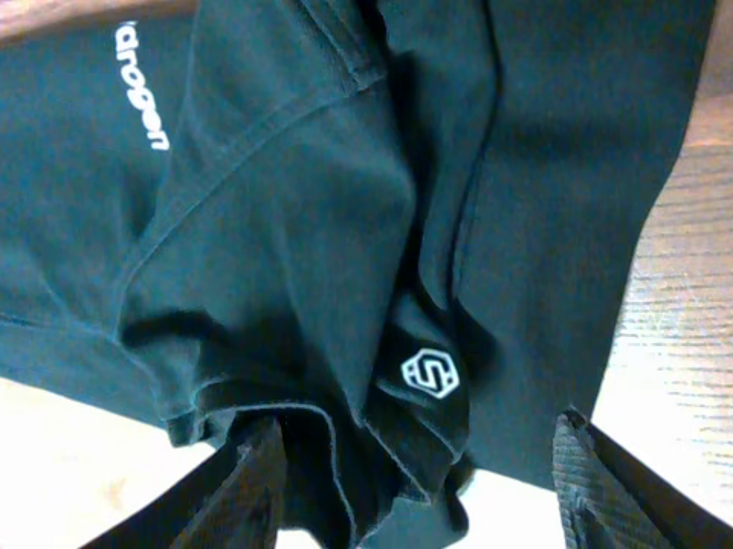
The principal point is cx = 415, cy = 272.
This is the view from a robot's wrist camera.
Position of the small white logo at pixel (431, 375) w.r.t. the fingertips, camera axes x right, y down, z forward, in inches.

[0.2, 0.1, 3.5]

